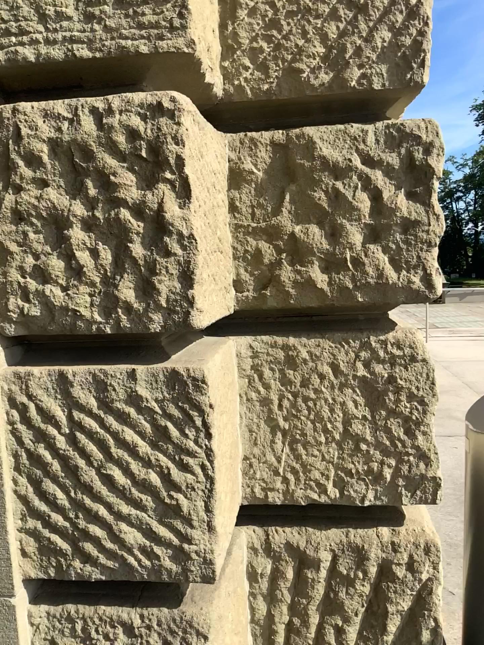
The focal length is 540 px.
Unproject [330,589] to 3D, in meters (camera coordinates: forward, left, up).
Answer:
(1.40, -0.23, -0.71)

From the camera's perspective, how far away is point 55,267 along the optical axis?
1.03 metres

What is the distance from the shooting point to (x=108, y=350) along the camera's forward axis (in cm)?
111

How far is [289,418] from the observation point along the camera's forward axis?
4.55 ft

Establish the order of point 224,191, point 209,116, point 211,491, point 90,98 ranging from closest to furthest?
point 90,98
point 211,491
point 224,191
point 209,116

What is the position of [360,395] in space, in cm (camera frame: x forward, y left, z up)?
(136, -30, -20)

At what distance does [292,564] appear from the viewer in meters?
1.41

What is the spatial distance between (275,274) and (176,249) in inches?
15.8

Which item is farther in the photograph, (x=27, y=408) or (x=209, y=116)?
(x=209, y=116)

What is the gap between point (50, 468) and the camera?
1078 mm

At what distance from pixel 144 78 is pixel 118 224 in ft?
0.98

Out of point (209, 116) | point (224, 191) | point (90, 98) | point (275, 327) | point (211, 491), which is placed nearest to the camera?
point (90, 98)

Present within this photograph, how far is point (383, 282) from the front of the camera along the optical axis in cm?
131

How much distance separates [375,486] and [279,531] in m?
0.28

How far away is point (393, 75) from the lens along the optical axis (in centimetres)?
126

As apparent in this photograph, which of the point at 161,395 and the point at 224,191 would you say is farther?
the point at 224,191

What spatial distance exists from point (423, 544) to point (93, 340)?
99 centimetres

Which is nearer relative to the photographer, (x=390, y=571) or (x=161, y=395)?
(x=161, y=395)

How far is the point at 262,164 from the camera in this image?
1325 millimetres

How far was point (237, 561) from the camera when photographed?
1403 millimetres

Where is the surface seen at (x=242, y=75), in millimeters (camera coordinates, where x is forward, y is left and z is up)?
(1289, -3, 574)

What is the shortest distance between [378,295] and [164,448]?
0.64 meters

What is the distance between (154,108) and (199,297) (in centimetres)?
36
